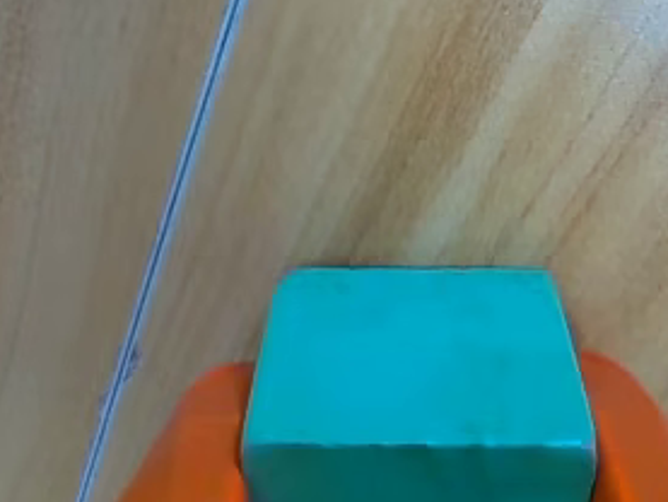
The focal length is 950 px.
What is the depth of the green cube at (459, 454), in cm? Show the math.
True size ≈ 3.9 cm
Endpoints: (244, 454), (594, 454)
Size in pixels = 594 − 244 = 350 px
Distance from the camera = focal length × true size / size in pixels = 950 × 3.9 / 350 = 10.6 cm
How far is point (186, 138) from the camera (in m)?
0.13
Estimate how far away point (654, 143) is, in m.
0.13
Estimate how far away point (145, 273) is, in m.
0.14
